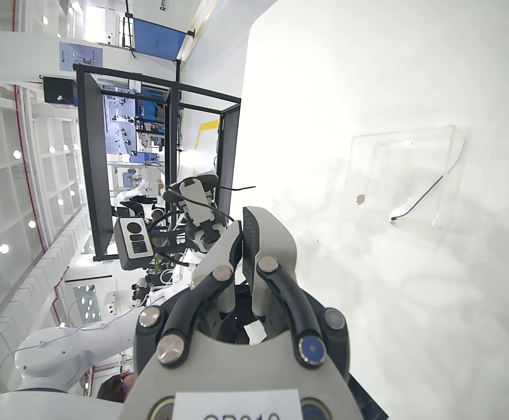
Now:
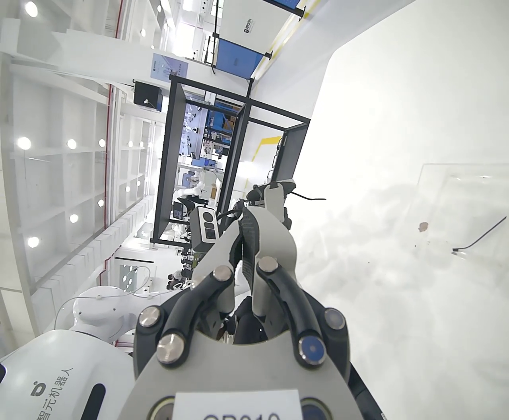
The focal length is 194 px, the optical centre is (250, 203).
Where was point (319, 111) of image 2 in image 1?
[248, 88]
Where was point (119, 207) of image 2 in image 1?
[55, 224]
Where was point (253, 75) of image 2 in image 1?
[179, 56]
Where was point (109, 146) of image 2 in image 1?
[26, 157]
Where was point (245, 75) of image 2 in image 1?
[170, 56]
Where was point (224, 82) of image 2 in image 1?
[147, 67]
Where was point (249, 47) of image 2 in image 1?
[168, 26]
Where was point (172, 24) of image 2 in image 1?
[78, 7]
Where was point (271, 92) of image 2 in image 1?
[202, 74]
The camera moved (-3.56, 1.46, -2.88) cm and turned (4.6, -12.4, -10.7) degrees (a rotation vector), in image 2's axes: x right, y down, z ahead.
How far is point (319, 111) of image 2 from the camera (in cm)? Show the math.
Match in image 1: (248, 88)
Lens distortion: small
Corrected for the turn = (248, 88) rotated by (-4.6, 12.4, 10.7) degrees = (310, 110)
Shift in x = 310 - 319 = -9 px, too small to triangulate
Depth ≈ 54.0 cm
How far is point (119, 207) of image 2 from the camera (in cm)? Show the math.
Match in image 1: (55, 224)
Lens distortion: too large to triangulate
Depth ≈ 459.2 cm
